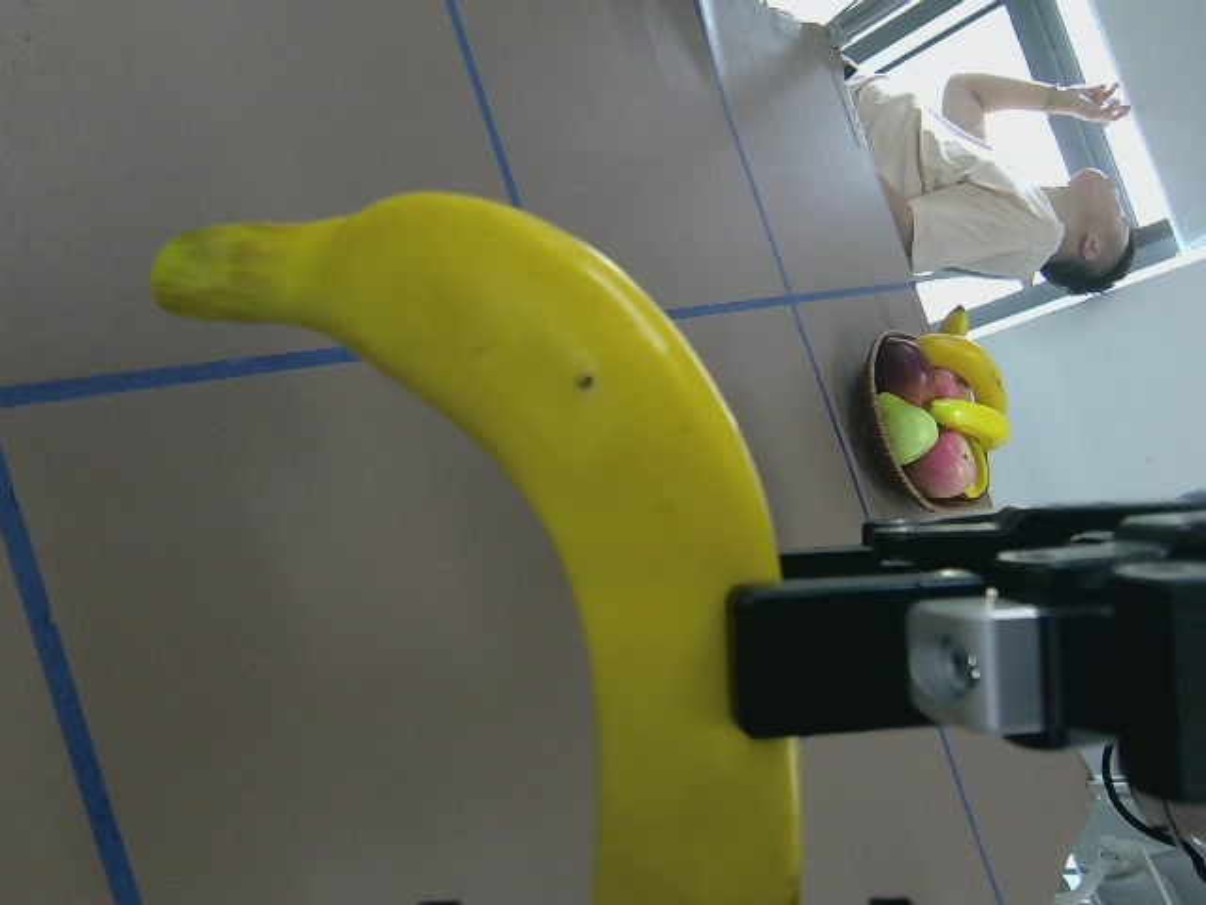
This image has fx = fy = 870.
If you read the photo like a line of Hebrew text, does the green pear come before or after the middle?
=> before
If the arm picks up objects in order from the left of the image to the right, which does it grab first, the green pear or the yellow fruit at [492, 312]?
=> the yellow fruit
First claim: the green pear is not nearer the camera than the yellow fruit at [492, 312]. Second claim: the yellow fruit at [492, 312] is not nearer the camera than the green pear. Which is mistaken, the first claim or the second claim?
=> the second claim
